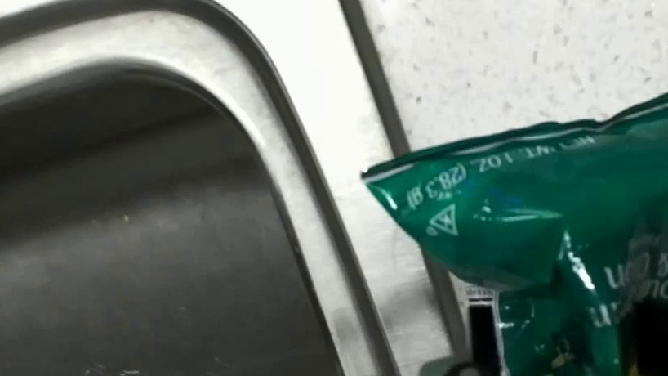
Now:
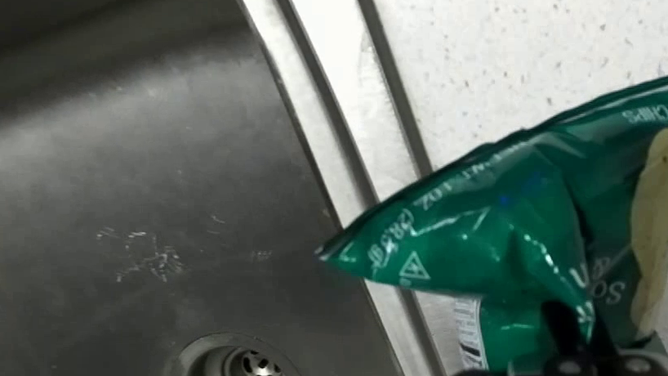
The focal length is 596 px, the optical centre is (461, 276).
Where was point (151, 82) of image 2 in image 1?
[161, 213]
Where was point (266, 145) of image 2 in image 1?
[281, 284]
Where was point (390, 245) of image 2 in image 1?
moved
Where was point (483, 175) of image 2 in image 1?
moved
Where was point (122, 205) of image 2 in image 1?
[116, 340]
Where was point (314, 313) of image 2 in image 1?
out of view
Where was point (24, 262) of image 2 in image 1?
out of view
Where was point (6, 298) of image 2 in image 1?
out of view
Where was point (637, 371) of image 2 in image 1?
on the gripper
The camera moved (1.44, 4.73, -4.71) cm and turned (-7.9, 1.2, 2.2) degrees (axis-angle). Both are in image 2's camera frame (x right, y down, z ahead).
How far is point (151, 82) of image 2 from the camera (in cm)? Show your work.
Match in image 1: (161, 213)
Lens distortion: small
With the camera's turn undone = (161, 213) rotated by (7.9, -1.2, -2.2) degrees = (134, 139)
Parallax in y = 139 - 82 = 57 px
Pixels from centre = 139 - 276 = -137 px
Depth = (focal length * move down - pixels from centre * move ahead) / parallax = (596 * 4.73 - (-137) * (-4.71)) / 57 = (2819.08 - 645.27) / 57 = 2173.81 / 57 = 38.1 cm
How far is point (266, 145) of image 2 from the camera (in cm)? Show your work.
Match in image 1: (281, 284)
Lens distortion: small
With the camera's turn undone = (281, 284) rotated by (7.9, -1.2, -2.2) degrees = (265, 209)
Parallax in y = 209 - 145 = 64 px
Pixels from centre = 209 - 276 = -67 px
Depth = (focal length * move down - pixels from centre * move ahead) / parallax = (596 * 4.73 - (-67) * (-4.71)) / 64 = (2819.08 - 315.57) / 64 = 2503.51 / 64 = 39.1 cm
